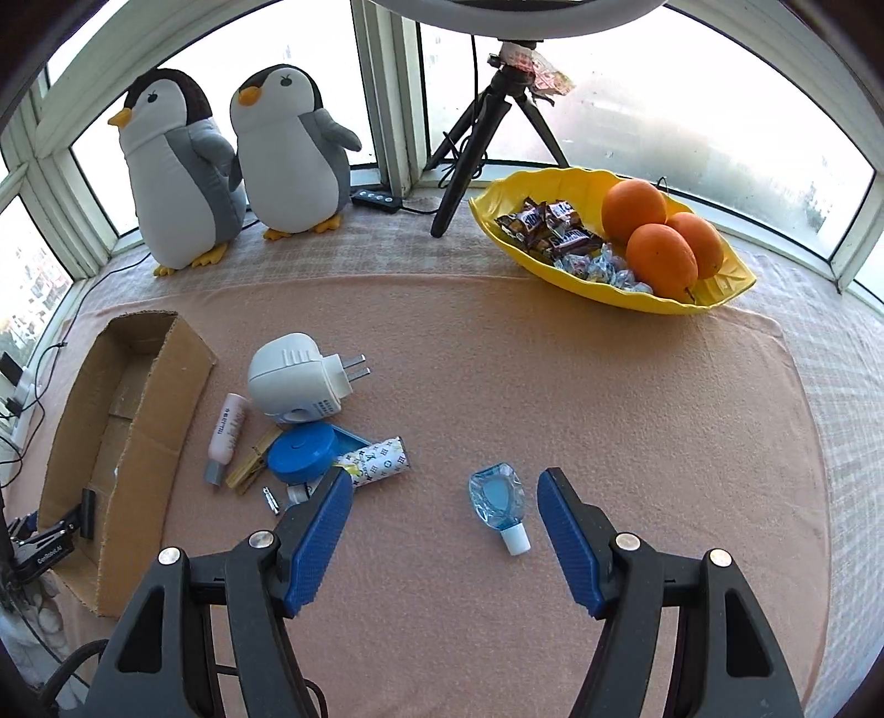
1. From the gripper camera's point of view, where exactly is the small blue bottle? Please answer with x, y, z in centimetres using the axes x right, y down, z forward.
(3.1, 6.0, 19.3)
